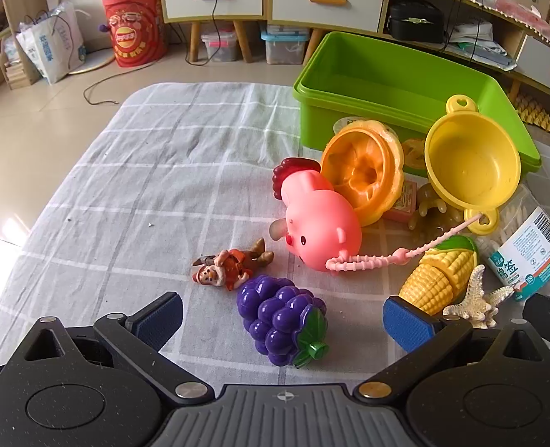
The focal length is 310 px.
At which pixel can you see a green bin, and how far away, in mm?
(373, 82), 383 mm

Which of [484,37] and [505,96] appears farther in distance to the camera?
[484,37]

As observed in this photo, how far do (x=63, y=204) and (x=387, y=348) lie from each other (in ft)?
1.022

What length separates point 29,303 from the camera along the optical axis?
0.197 m

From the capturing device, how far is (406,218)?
231mm

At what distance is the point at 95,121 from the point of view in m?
0.892

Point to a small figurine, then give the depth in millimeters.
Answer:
(230, 266), 201 millimeters

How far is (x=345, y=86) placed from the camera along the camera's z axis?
15.29 inches

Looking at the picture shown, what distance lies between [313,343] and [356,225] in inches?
3.05

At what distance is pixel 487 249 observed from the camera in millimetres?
193

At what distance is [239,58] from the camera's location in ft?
3.588

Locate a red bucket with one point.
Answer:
(135,26)

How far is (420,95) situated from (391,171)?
26.5cm

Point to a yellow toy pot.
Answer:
(472, 163)

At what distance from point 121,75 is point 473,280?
1362mm

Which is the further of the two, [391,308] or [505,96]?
[505,96]

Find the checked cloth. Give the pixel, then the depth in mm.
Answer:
[153, 161], 291 mm

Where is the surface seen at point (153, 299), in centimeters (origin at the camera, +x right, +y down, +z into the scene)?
(-8.7, 5.4, 20.6)

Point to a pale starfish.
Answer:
(478, 303)

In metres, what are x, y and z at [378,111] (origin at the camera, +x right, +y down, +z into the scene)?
(0.086, -0.094, 0.237)

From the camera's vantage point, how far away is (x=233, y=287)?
0.204 m

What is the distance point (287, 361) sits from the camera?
0.535 ft

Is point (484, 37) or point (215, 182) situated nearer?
point (215, 182)
